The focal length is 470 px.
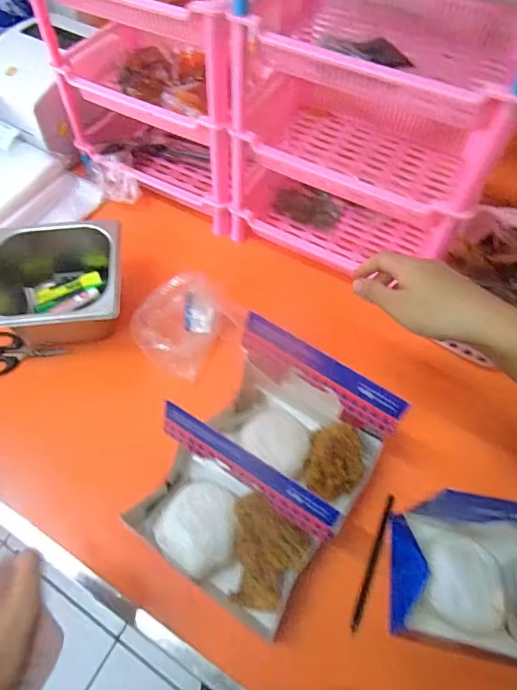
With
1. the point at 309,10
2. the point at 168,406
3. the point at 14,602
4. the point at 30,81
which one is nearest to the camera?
the point at 14,602

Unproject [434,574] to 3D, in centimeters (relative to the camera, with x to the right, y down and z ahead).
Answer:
(16.7, 21.6, 48.6)

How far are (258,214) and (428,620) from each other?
21.55 inches

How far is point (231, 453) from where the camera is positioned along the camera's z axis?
42.4 centimetres

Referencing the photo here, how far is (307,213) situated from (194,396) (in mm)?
353

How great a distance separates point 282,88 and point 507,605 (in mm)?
631

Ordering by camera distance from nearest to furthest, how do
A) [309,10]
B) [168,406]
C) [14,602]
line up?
[14,602], [168,406], [309,10]

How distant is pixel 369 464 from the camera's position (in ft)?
1.74

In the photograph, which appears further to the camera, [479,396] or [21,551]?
[479,396]

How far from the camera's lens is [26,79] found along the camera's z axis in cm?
70.5

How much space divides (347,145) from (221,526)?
1.664 feet

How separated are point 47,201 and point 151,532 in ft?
1.75

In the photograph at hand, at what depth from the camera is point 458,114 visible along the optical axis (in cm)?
44.6

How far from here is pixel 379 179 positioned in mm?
603

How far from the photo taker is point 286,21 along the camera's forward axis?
57.9 centimetres

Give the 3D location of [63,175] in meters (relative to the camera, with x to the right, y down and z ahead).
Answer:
(-0.329, -0.286, 0.746)

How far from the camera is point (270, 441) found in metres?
0.53

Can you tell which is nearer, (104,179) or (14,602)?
(14,602)

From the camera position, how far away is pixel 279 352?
49.2cm

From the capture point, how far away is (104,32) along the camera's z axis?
2.237 ft

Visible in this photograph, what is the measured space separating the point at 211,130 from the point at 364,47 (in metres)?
0.20

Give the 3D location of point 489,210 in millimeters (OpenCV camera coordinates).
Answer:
(338, -201, 694)
